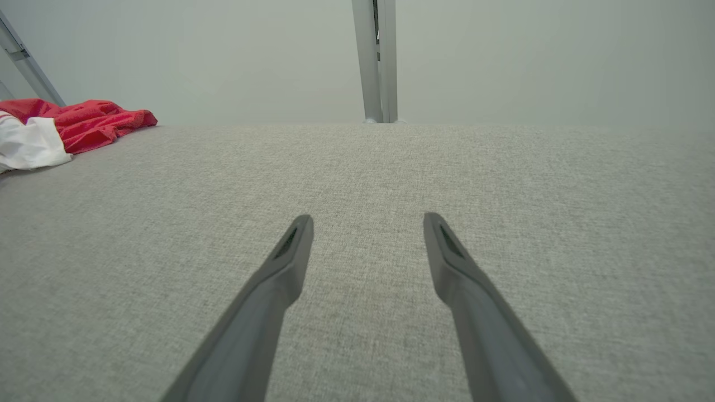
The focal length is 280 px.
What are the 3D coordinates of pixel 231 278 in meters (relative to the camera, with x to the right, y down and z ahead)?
(-0.066, 0.042, 0.146)

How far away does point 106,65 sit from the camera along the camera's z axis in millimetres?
713

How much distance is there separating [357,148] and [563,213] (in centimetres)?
16.0

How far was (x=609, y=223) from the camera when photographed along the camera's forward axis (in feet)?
0.48

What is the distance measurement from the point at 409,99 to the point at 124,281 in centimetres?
54.6

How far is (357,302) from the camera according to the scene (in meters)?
0.13

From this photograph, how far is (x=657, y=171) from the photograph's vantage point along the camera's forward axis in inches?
7.18

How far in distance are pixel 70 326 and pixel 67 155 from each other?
0.29m

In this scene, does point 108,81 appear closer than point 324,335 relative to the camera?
No

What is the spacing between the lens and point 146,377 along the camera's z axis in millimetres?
112

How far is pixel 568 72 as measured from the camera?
1.538 feet

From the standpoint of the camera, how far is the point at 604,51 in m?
0.44

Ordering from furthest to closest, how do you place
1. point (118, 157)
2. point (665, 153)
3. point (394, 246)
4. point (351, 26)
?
point (351, 26) → point (118, 157) → point (665, 153) → point (394, 246)

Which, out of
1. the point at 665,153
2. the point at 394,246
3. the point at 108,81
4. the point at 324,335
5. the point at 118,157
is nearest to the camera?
the point at 324,335

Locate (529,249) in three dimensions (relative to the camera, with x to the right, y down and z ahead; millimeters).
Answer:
(89, 25, 140)

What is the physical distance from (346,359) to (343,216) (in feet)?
0.28

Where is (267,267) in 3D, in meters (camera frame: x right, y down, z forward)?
(-0.026, 0.020, 0.079)

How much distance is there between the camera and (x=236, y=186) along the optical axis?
216 mm

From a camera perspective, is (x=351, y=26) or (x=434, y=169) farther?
(x=351, y=26)

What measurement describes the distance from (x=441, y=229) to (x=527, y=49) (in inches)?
20.72

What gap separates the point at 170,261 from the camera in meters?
0.16

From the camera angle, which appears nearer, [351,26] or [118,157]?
[118,157]

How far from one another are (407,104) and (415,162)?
15.82 inches
